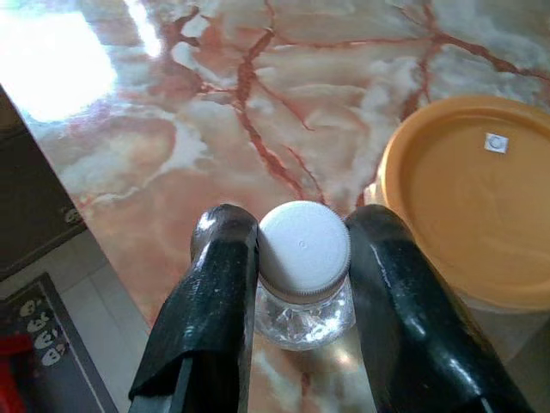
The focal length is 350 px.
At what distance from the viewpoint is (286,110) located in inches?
10.41

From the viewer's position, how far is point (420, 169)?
0.618ft

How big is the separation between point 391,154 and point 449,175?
34mm

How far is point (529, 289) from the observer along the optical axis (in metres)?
0.157

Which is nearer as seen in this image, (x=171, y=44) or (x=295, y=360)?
(x=295, y=360)

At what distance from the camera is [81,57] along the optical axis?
0.972ft

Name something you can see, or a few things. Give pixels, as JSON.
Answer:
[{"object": "small clear water bottle", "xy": [302, 249]}]

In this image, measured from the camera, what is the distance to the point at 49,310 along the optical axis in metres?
0.920

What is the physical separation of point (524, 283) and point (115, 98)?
295mm

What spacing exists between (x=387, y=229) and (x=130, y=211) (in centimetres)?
19.5

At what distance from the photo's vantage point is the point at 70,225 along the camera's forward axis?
101.2 centimetres

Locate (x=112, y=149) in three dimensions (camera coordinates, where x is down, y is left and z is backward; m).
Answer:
(-0.041, 0.122, -0.254)

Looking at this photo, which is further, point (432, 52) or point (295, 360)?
point (432, 52)

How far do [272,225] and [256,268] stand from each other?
1.5 centimetres

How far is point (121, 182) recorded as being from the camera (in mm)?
242

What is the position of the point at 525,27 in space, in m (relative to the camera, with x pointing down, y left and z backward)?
(-0.154, -0.215, -0.302)

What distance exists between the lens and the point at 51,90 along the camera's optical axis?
28.2cm
